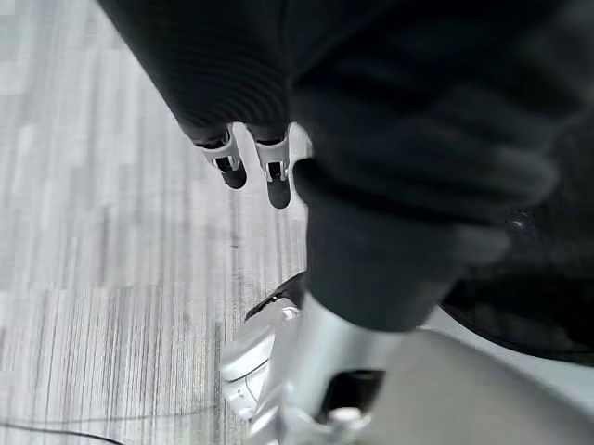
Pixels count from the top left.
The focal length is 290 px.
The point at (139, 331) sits 556 mm from the camera.
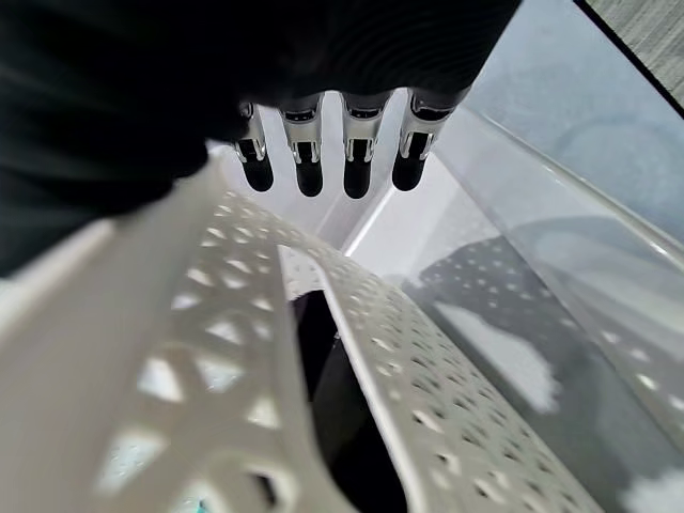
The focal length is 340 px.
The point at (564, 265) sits 158 mm from the camera.
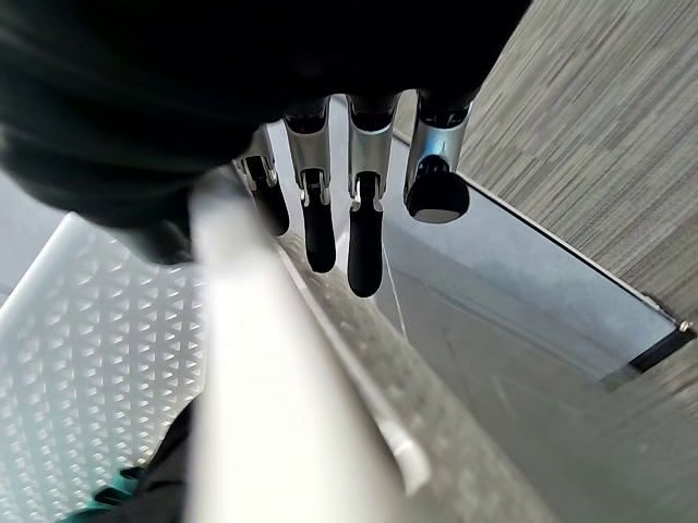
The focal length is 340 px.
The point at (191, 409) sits 188 mm from the camera.
